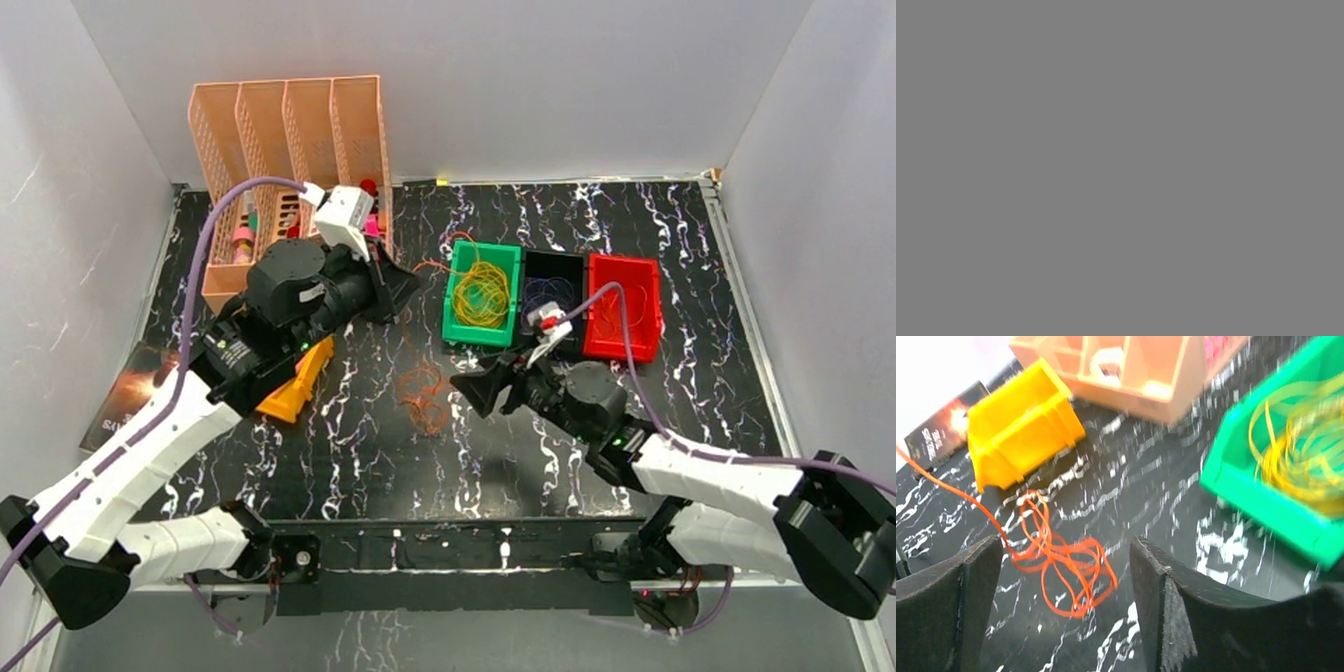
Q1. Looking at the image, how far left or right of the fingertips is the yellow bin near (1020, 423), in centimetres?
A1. 6.2 to the left

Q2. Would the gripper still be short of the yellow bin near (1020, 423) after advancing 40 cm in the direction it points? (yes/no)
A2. No

